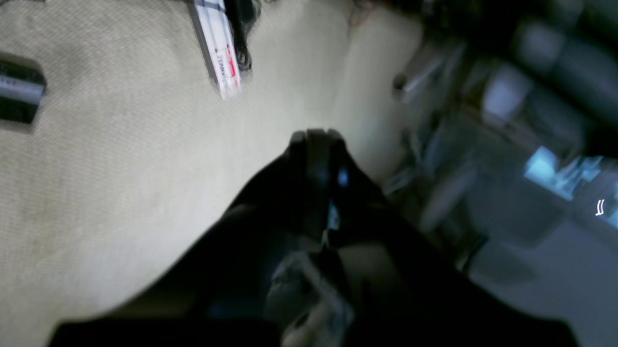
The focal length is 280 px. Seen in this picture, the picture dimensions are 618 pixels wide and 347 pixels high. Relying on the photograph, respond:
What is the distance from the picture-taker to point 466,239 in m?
2.047

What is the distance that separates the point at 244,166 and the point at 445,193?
158.6cm

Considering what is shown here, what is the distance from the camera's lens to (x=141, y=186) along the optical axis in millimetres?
774

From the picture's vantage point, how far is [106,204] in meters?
0.738

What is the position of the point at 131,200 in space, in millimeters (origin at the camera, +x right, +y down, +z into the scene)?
(-499, 77, 778)

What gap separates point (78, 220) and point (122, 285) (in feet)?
1.141

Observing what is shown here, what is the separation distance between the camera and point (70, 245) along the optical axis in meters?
0.738

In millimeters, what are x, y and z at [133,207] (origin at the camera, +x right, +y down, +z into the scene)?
(-505, 98, 796)

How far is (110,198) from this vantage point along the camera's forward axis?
73.3cm

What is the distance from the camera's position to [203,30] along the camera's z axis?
0.640m

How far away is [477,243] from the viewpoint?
2002 mm

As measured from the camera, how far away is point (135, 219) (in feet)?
2.693

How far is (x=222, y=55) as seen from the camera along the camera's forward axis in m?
0.697

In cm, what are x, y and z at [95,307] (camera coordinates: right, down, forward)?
(-71.3, 44.9, 91.7)

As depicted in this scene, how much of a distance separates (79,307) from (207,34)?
3.051ft
